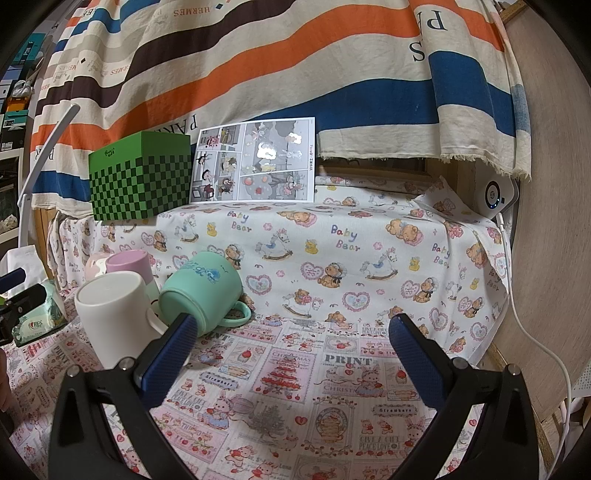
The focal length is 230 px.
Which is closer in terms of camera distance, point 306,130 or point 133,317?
point 133,317

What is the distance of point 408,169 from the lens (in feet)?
1.170

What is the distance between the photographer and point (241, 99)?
0.340 m

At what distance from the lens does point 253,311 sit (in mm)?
317

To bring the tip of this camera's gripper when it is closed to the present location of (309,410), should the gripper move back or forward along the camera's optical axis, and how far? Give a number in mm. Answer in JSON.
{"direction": "forward", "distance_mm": 35}

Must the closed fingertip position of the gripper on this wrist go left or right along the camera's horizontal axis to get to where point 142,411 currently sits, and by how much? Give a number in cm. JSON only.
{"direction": "left", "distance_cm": 4.4}

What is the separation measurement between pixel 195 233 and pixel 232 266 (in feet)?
0.225

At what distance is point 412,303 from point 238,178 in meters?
0.331

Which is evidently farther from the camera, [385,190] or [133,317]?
[385,190]

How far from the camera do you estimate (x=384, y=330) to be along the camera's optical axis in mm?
274

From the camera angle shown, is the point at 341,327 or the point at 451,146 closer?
the point at 451,146

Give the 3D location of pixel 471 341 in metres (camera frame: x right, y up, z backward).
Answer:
(0.286, -0.149, -0.258)

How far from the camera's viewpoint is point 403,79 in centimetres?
20.5

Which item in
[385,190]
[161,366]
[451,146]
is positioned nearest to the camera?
[161,366]

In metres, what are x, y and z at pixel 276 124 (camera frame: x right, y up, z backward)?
(-0.032, 0.221, -0.358)

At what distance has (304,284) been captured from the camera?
289 millimetres

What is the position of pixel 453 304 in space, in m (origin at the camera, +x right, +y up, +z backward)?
(0.203, -0.070, -0.230)

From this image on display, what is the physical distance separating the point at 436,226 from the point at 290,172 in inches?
9.25

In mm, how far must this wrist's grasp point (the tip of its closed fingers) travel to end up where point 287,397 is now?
114

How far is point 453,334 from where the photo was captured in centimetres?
26.7

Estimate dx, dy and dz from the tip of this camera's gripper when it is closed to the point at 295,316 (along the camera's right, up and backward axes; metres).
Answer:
(0.001, -0.058, -0.177)

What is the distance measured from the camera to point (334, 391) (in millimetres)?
184

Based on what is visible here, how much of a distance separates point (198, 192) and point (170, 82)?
0.238 m

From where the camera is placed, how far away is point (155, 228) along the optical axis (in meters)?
0.298

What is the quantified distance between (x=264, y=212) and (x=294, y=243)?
0.179 ft

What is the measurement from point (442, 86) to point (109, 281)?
0.366 m

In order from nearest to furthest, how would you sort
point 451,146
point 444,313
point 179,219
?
1. point 451,146
2. point 444,313
3. point 179,219
